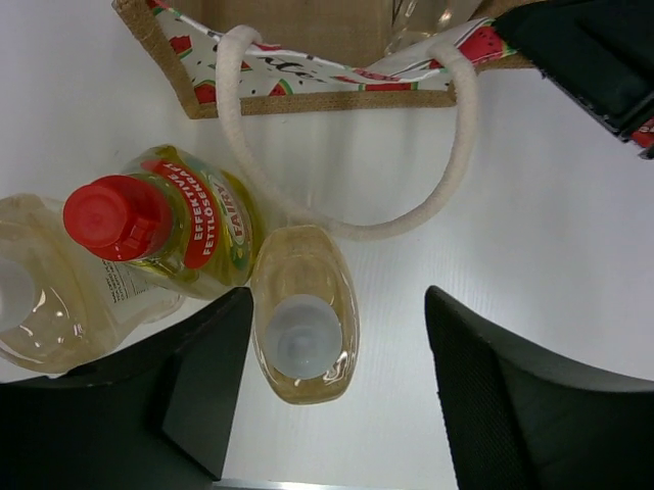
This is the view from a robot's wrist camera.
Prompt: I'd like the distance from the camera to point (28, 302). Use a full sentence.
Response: Point (28, 302) sits 161 millimetres from the camera.

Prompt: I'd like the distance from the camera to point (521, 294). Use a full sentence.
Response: Point (521, 294) sits 341 millimetres from the camera.

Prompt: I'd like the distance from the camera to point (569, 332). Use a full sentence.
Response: Point (569, 332) sits 344 millimetres from the camera.

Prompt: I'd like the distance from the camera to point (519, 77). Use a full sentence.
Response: Point (519, 77) sits 334 millimetres from the camera.

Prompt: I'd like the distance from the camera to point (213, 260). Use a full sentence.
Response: Point (213, 260) sits 184 millimetres from the camera.

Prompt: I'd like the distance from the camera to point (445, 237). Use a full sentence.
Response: Point (445, 237) sits 336 millimetres from the camera.

